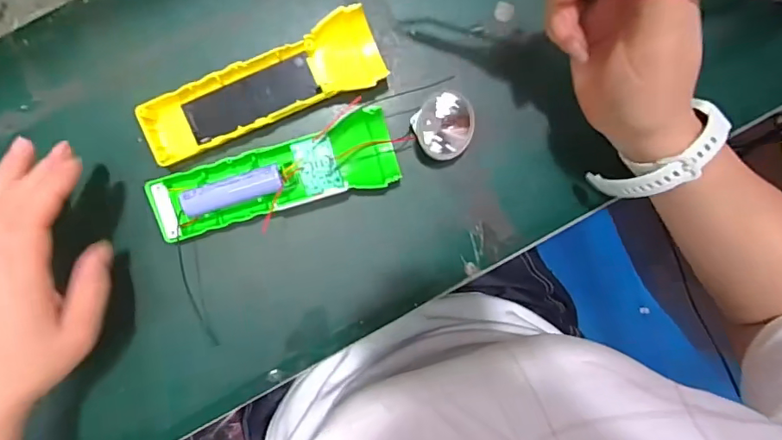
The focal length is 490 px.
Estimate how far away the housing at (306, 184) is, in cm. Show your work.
Edge pixels: (153, 215), (392, 143)
Actual size ~ 16.6 cm
Size in the image = sqrt((392 - 153)**2 + (215 - 143)**2) = 250 px
Depth = focal length * actual size / size in the image = 490 * 16.6 / 250 = 32.5 cm
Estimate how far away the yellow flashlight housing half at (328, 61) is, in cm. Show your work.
Edge pixels: (142, 132), (374, 39)
Actual size ~ 17.0 cm
Size in the image = sqrt((374 - 142)**2 + (132 - 39)**2) = 250 px
Depth = focal length * actual size / size in the image = 490 * 17.0 / 250 = 33.3 cm
